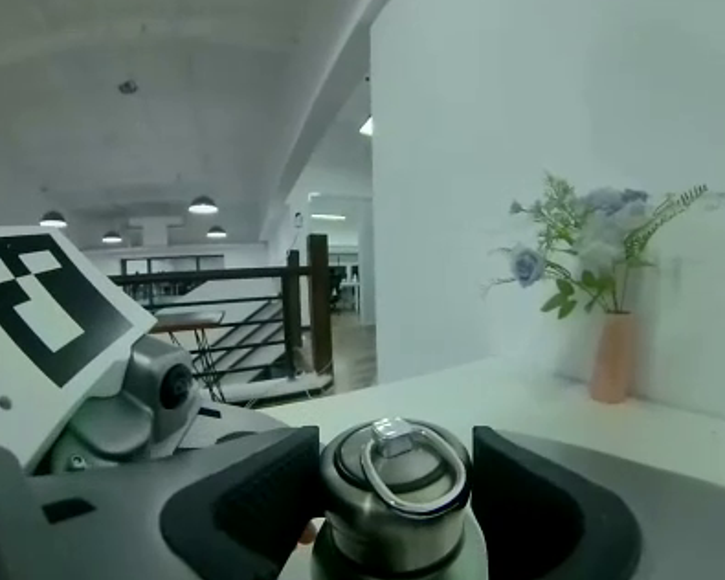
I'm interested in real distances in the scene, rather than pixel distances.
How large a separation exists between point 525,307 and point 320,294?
1.94 m

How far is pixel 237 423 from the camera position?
0.392 ft

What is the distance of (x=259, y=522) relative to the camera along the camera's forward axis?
0.227ft

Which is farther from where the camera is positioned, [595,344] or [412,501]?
[595,344]

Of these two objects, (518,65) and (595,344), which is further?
(518,65)

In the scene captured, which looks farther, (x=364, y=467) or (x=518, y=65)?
(x=518, y=65)

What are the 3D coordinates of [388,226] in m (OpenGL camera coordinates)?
(0.092, 0.232, -0.992)

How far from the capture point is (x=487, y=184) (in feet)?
1.80

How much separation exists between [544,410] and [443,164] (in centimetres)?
62.4

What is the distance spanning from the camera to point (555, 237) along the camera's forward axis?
331 mm

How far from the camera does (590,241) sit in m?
0.26

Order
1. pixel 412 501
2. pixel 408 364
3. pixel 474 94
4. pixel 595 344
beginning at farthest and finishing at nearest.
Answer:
pixel 408 364 > pixel 474 94 > pixel 595 344 > pixel 412 501

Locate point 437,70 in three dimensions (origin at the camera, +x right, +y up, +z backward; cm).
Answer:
(20.7, 63.9, -66.1)

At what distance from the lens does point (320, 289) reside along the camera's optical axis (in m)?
2.30

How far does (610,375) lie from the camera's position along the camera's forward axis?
295 millimetres

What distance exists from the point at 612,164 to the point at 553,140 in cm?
12.2

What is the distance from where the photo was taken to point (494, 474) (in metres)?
0.08

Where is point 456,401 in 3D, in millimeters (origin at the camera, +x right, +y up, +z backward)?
(139, -168, -384)

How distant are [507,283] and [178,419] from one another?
56.7 centimetres

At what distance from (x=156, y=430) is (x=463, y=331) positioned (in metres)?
0.66

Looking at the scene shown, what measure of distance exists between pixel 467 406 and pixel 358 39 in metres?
1.68

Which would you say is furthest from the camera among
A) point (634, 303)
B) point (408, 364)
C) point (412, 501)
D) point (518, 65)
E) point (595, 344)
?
point (408, 364)

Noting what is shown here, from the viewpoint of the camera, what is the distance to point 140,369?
0.256 ft
